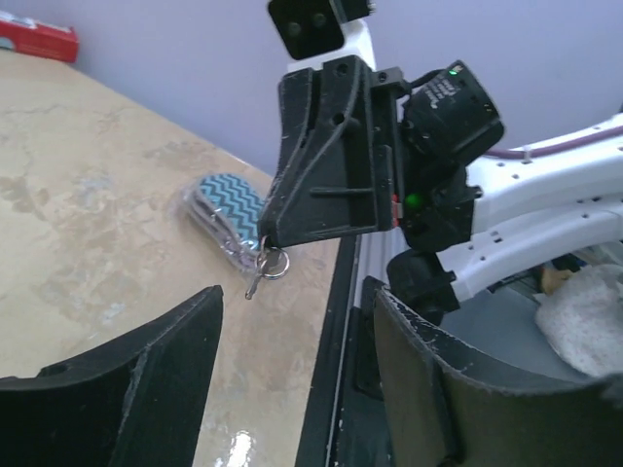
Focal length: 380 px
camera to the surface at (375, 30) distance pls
~0.571 m

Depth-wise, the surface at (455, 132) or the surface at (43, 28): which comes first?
the surface at (455, 132)

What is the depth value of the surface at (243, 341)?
~0.431 m

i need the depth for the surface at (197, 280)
~0.457 m

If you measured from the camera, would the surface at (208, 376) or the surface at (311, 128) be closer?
the surface at (208, 376)

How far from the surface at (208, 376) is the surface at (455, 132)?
~0.237 m

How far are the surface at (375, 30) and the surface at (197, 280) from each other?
~0.448 m

